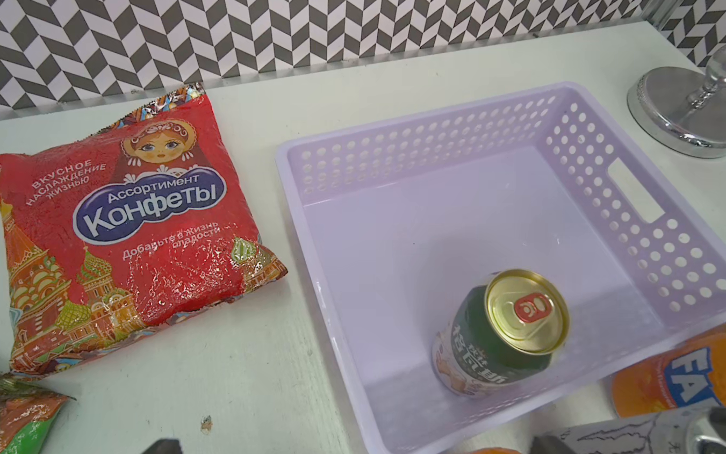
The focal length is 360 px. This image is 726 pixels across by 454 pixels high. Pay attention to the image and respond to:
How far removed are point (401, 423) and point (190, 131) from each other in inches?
12.93

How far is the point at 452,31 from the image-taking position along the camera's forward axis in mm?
575

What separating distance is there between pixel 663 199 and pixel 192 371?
455mm

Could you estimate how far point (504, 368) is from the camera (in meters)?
0.249

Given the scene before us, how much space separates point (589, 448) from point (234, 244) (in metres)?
0.293

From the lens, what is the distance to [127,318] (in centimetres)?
26.7

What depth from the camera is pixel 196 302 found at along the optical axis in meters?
0.289

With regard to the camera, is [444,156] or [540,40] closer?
[444,156]

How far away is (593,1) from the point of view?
2.081 ft

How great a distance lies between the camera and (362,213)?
39.8cm

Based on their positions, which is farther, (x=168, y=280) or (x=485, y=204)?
(x=485, y=204)

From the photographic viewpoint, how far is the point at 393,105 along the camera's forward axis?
1.616 feet

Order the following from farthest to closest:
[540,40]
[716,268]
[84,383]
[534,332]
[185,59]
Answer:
[540,40] → [185,59] → [716,268] → [84,383] → [534,332]

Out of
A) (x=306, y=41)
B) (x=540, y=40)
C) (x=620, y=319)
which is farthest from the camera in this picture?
(x=540, y=40)

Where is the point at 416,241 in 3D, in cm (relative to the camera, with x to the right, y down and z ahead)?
(5.6, 1.6, 38.8)

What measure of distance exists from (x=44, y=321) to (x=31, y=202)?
105 millimetres

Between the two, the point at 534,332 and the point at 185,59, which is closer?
the point at 534,332

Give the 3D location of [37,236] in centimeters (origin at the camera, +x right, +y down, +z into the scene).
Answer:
(-26.9, 0.8, 28.0)

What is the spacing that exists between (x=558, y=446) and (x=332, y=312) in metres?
0.189

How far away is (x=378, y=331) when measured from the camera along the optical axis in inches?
13.07

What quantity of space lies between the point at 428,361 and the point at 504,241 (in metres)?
0.157

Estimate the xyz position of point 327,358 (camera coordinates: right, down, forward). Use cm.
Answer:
(-3.1, 10.9, 31.3)

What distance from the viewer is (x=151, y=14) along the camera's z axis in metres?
0.399
